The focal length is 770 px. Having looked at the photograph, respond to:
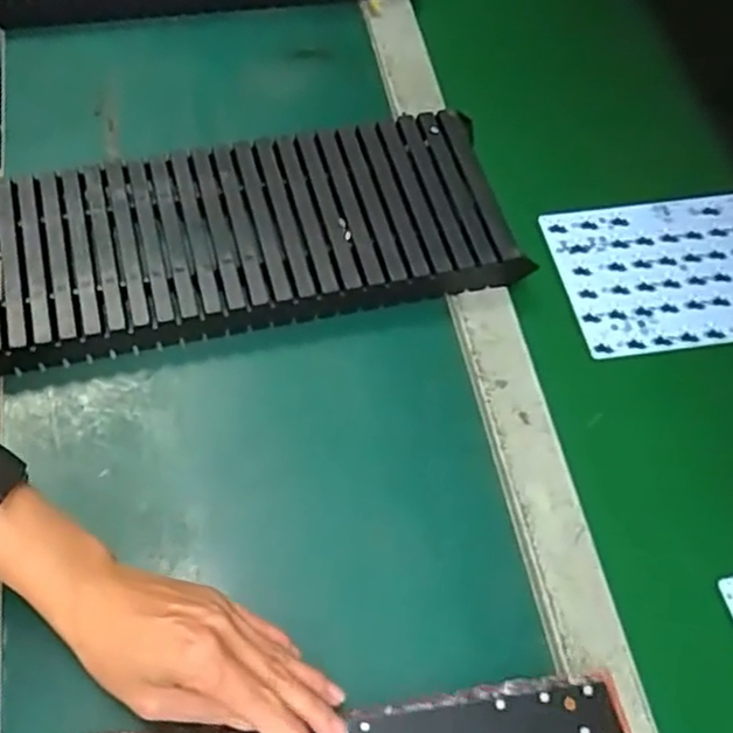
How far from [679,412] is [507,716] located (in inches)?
10.08

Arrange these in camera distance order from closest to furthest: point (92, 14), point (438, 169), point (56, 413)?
1. point (56, 413)
2. point (438, 169)
3. point (92, 14)

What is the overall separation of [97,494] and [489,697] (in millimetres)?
244

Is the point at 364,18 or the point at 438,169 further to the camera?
the point at 364,18

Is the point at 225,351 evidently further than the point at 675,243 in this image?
No

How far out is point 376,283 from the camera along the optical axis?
50.4cm

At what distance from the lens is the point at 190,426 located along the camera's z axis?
47.3cm

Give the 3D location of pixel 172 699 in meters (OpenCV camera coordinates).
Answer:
(-0.089, 0.153, 0.339)

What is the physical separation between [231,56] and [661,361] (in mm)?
410

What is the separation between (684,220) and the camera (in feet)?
2.012

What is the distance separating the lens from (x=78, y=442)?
1.490ft

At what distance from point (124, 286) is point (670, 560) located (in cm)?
41.6

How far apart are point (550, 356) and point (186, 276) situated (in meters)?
0.248

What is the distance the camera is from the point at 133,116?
25.38 inches

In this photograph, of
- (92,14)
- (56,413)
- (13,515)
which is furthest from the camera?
(92,14)

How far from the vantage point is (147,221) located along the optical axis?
0.503m

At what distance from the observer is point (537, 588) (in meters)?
0.454

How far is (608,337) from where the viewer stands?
553 millimetres

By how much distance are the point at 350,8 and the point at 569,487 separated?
1.450 ft

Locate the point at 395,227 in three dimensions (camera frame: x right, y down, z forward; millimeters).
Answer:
(17, -94, 527)

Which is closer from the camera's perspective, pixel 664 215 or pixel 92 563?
pixel 92 563

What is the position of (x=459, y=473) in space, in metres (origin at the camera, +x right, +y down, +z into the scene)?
(0.054, 0.065, 0.480)

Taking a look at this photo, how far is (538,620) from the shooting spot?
443 millimetres
